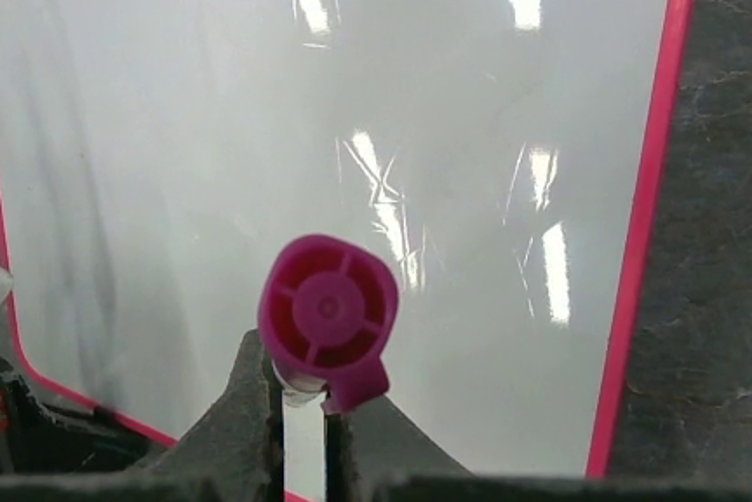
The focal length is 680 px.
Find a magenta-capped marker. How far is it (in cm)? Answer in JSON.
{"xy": [322, 318], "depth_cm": 8.3}
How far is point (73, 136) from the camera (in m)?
0.332
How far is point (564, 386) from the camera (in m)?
0.231
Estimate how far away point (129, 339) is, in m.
0.353
